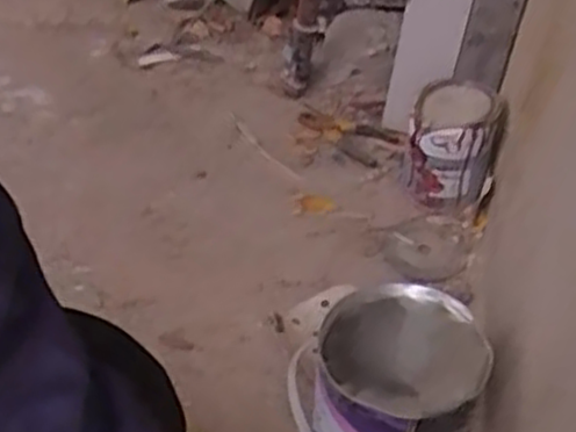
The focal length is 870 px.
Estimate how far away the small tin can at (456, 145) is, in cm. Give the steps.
Opposite edges: (454, 79), (454, 210)
Physical span ≈ 16.6 cm
Span in the image = 210 - 79 = 131 px
Depth = focal length * physical span / span in the image = 870 * 16.6 / 131 = 110.2 cm
